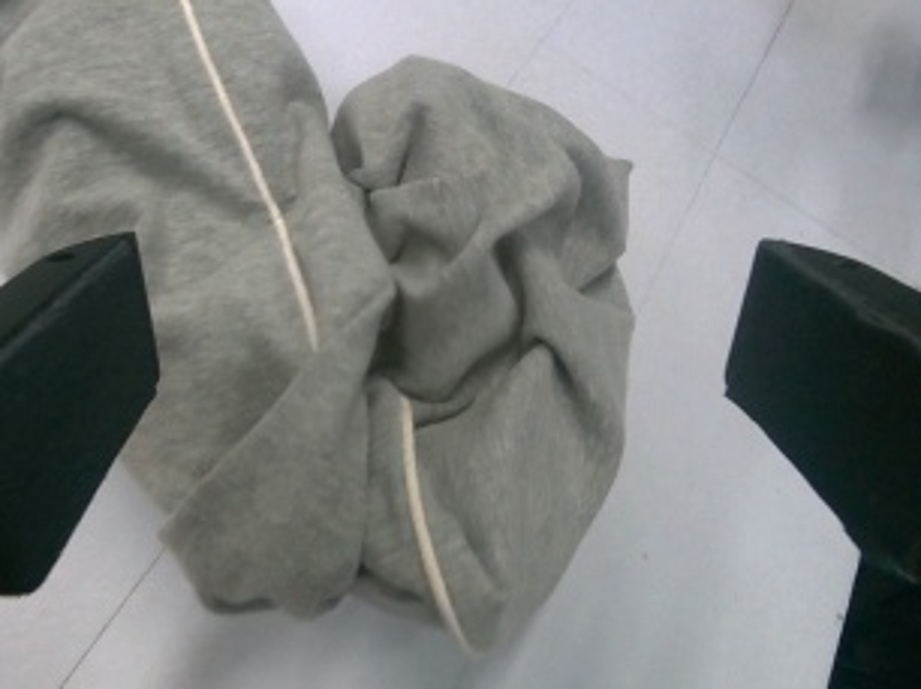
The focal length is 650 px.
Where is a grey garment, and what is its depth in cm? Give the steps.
Location: (452, 200)
Edge pixels: (279, 19), (279, 606)
Apparent size = 606 − 19 = 587 px
Physical size ≈ 14.8 cm
Depth = focal length × physical size ÷ apparent size = 650 × 14.8 ÷ 587 = 16.4 cm
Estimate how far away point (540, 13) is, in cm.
29.6
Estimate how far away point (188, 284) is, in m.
0.148
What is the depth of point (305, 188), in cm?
15.9
